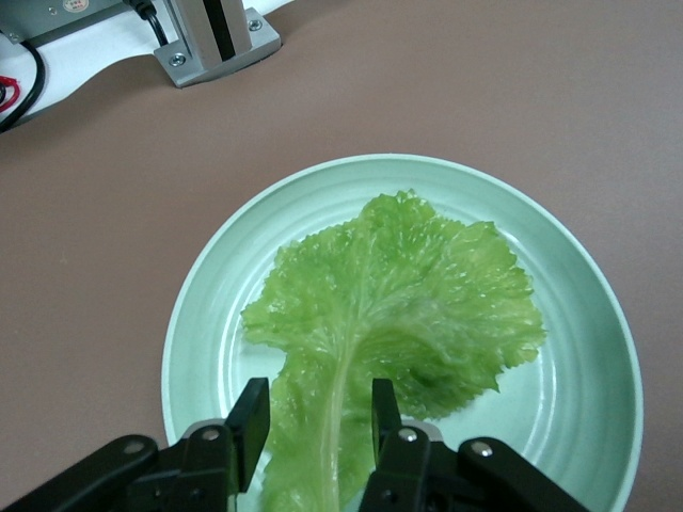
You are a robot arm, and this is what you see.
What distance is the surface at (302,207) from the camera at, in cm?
21.7 cm
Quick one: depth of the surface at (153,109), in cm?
27.2 cm
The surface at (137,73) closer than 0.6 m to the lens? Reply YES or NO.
YES
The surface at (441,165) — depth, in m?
0.216 m
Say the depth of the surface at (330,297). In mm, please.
194 mm
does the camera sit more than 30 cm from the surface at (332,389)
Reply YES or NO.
NO
